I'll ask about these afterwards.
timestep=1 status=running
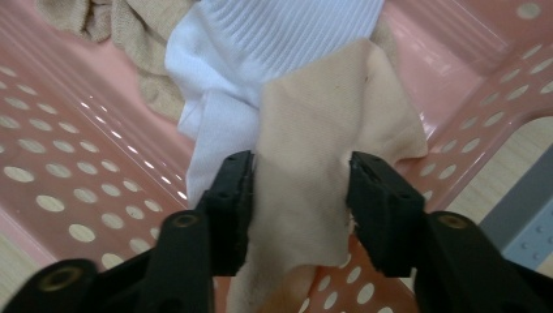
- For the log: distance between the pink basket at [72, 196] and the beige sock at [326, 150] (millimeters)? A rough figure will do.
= 97
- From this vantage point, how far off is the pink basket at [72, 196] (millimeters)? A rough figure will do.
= 107
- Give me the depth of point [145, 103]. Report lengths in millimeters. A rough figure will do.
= 163
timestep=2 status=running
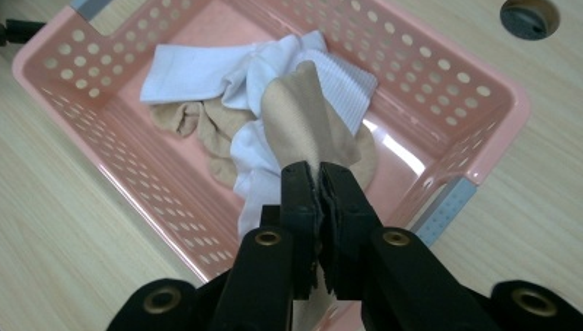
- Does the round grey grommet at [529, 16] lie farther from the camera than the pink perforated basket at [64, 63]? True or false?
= true
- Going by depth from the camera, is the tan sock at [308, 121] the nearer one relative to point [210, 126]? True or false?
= true
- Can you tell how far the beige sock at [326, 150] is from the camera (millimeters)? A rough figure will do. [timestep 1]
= 97
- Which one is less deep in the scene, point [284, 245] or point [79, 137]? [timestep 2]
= point [284, 245]
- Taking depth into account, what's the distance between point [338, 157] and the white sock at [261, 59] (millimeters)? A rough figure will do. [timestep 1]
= 57
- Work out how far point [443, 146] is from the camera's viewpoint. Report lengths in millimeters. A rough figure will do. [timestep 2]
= 264
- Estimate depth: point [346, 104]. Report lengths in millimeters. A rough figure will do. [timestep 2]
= 260
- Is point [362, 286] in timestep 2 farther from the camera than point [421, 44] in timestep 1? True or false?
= false
